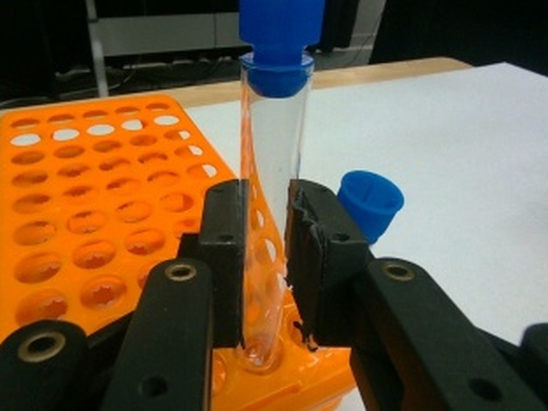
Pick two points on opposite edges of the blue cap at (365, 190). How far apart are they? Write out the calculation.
Physical size ≈ 1.6 cm
Edges: (353, 172), (389, 223)
Size in pixels = √((389 − 353)² + (223 − 172)²) = 62 px
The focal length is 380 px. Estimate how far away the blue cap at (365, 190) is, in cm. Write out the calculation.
Depth = focal length × physical size ÷ size in pixels = 380 × 1.6 ÷ 62 = 9.8 cm
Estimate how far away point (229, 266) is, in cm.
7.7
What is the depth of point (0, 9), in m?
1.39
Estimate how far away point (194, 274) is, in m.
0.07
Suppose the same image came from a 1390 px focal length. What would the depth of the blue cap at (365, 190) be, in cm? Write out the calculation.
Depth = focal length × physical size ÷ size in pixels = 1390 × 1.6 ÷ 62 = 35.9 cm
